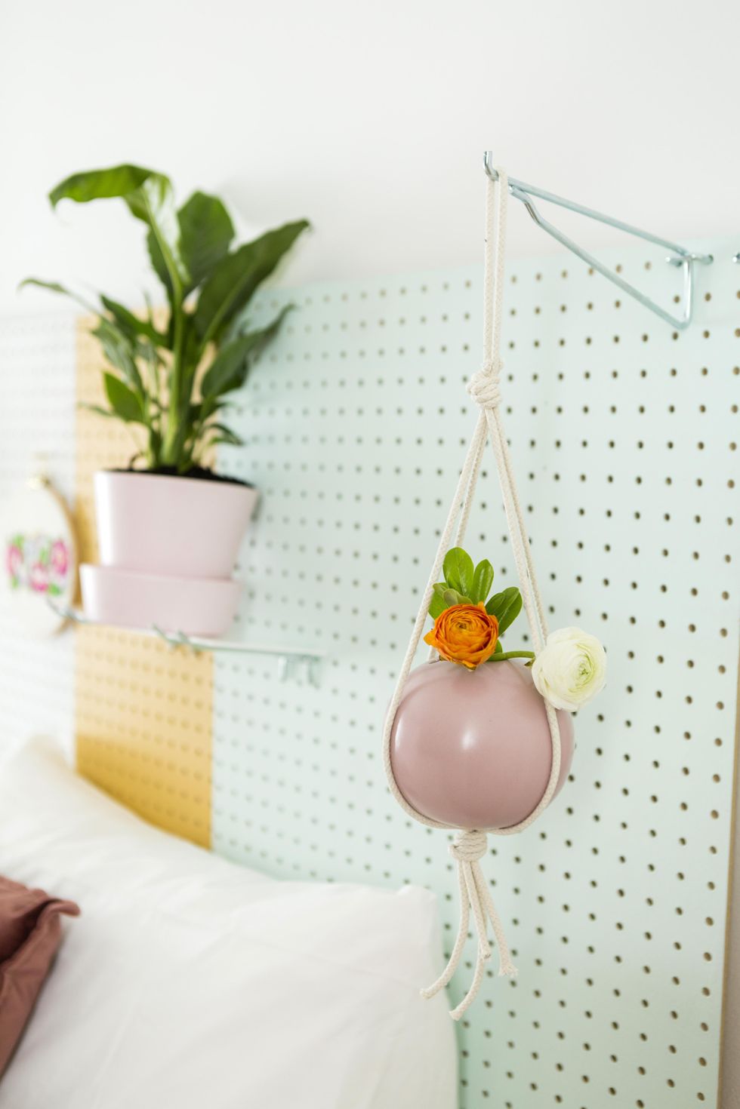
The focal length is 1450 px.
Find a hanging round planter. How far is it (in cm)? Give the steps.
Position in the image: (482, 688)
Endpoints: (456, 1014), (503, 175)
Size in the image = √((503 - 456)² + (1014 - 175)²) = 840 px
Actual size ≈ 56.2 cm
Distance = focal length × actual size / size in the image = 1450 × 56.2 / 840 = 97.0 cm
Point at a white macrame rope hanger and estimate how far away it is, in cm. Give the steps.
Position in the image: (529, 592)
Endpoints: (456, 1018), (503, 173)
Size in the image = √((503 - 456)² + (1018 - 173)²) = 846 px
Actual size ≈ 58.3 cm
Distance = focal length × actual size / size in the image = 1450 × 58.3 / 846 = 99.9 cm
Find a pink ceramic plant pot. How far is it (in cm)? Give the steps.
Position in the image: (475, 743)
Endpoints: (399, 708), (562, 785)
Size in the image = √((562 - 399)² + (785 - 708)²) = 180 px
Actual size ≈ 11.9 cm
Distance = focal length × actual size / size in the image = 1450 × 11.9 / 180 = 95.9 cm
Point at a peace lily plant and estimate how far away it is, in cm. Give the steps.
Position in the image: (173, 405)
Endpoints: (167, 628), (170, 182)
Size in the image = √((170 - 167)² + (628 - 182)²) = 446 px
Actual size ≈ 39.8 cm
Distance = focal length × actual size / size in the image = 1450 × 39.8 / 446 = 129.4 cm
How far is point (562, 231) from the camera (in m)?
1.160
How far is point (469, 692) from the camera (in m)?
0.965
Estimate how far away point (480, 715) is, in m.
0.955
